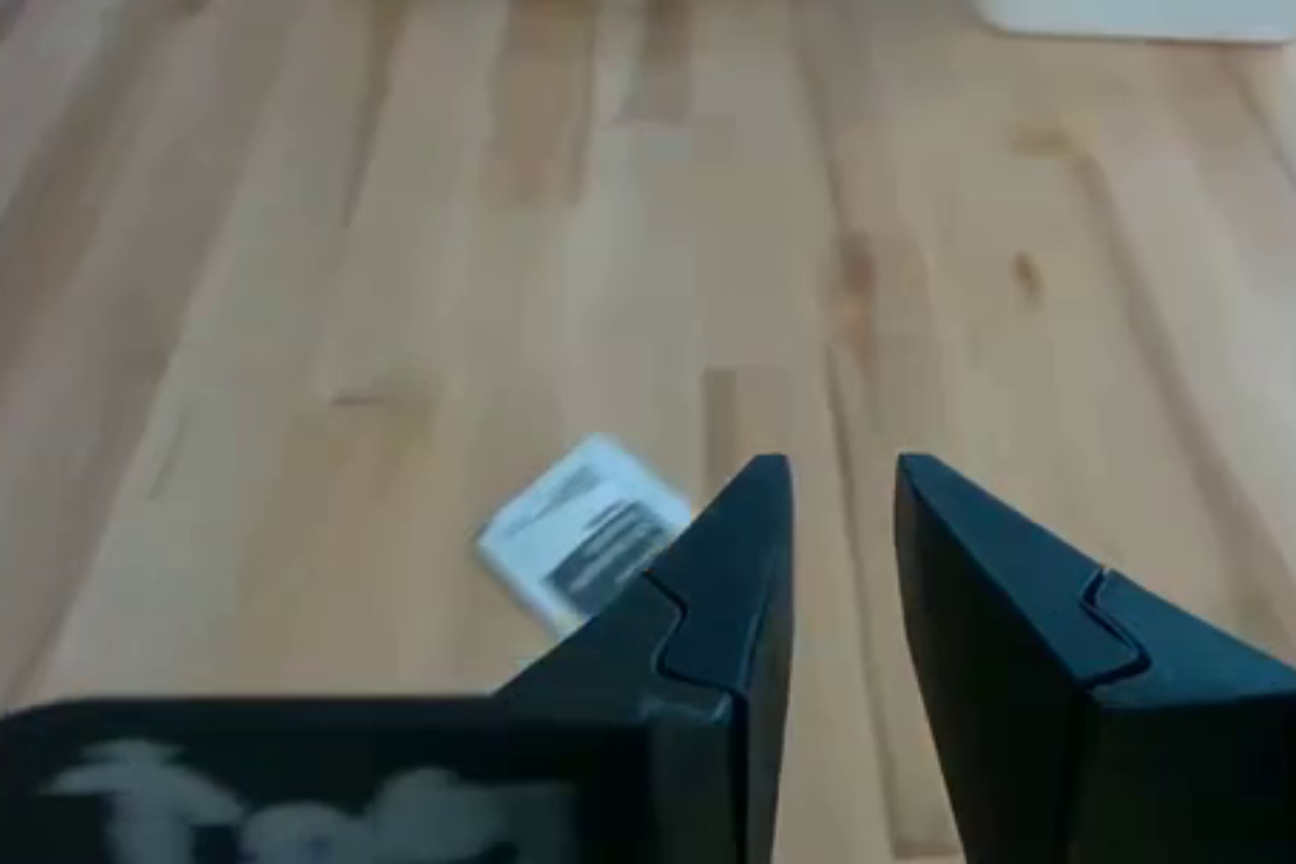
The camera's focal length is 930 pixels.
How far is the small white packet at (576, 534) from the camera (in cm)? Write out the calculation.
Physical size ≈ 5.4 cm
Edges: (517, 594), (644, 468)
Size in pixels = √((644 - 517)² + (594 - 468)²) = 179 px
Distance from the camera = focal length × physical size / size in pixels = 930 × 5.4 / 179 = 28.1 cm
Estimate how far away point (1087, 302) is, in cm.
35.6
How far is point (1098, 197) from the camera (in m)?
0.392
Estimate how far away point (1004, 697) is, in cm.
7.4
